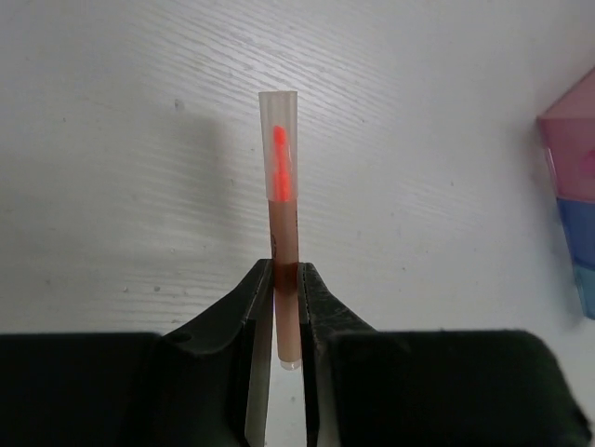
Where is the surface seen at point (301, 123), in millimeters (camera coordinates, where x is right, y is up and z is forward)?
(1, 53, 182)

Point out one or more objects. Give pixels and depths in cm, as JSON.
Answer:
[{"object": "pen", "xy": [282, 214], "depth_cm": 13.7}]

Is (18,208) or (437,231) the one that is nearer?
(18,208)

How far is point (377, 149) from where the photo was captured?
205 mm

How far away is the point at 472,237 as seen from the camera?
0.840ft

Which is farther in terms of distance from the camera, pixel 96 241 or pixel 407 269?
pixel 407 269

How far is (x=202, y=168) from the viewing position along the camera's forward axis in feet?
0.548

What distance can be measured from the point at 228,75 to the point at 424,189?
0.442 ft

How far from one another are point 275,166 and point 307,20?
8.8 cm

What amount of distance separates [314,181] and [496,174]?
143 mm

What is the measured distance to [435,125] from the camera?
0.717 ft

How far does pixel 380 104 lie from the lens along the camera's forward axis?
19.9 cm

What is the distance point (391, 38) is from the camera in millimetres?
193

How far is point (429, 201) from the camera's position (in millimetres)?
231

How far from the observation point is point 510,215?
26.8 cm

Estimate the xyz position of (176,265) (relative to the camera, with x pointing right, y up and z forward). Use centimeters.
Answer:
(-5.9, -1.8, 17.2)

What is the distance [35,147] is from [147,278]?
2.73 inches

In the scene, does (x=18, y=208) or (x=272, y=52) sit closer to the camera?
(x=18, y=208)
